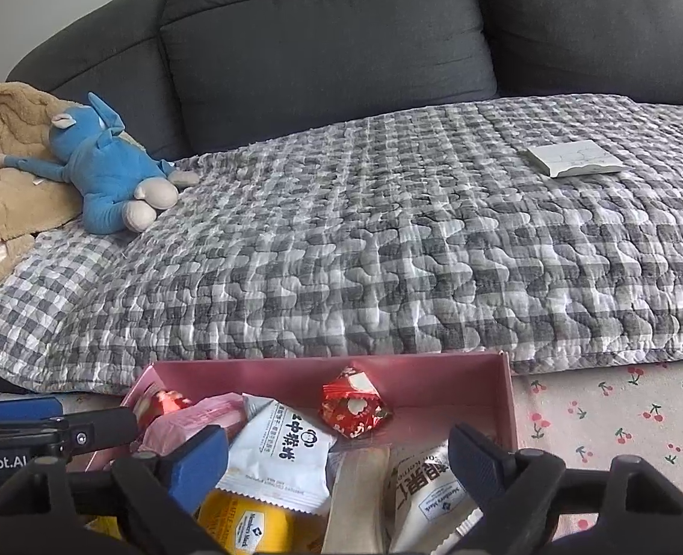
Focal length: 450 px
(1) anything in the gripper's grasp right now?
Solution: No, the jaws are open and not gripping anything.
(2) For the spot at pixel x=404, y=486 and the spot at pixel x=449, y=359, whose distance to the camera is larger? Tell me briefly.
Solution: The spot at pixel x=449, y=359 sits farther back.
(3) Give an estimate of the distance between the spot at pixel x=492, y=359 and the spot at pixel x=597, y=292. Tell me briefly.
Solution: roughly 0.093 metres
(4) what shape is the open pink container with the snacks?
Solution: rectangular
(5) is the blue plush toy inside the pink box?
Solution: no, it's on the couch
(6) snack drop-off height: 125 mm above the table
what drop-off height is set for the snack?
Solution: The drop-off height is set to 125 mm.
(7) For the spot at pixel x=391, y=420 and the flat white packet near x=573, y=158, whose distance to the camera is larger? Tell me briefly.
Solution: The flat white packet near x=573, y=158 sits farther back.
